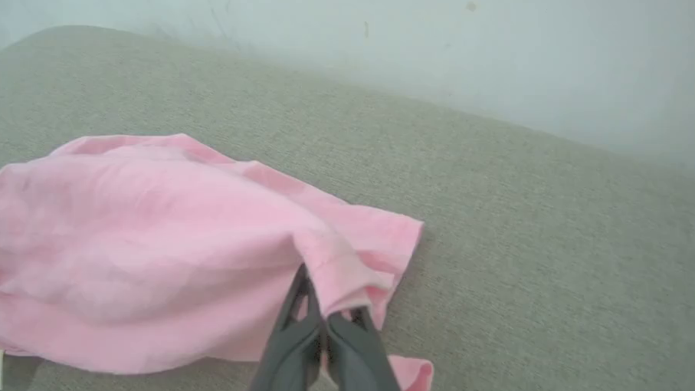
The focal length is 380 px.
<question>How far does the point at x=211, y=82 lie from the point of view of this shot, in centimeters?</question>
<answer>45.0</answer>
<question>What's the camera's distance to the point at x=667, y=284, in centimeters?</question>
<answer>22.3</answer>
<question>distance camera the point at x=37, y=390
Give it in centimeters.</question>
<answer>20.6</answer>
<question>Estimate the camera's range to the point at x=654, y=229. Give it in centimeters.</question>
<answer>25.4</answer>
<question>Tell me if the point at x=40, y=369 is nearer to the camera than 10 centimetres. Yes or no?</question>
<answer>no</answer>
<question>Estimate how far from the lens the point at x=111, y=108 is. Give it in centimeters.</question>
<answer>42.3</answer>
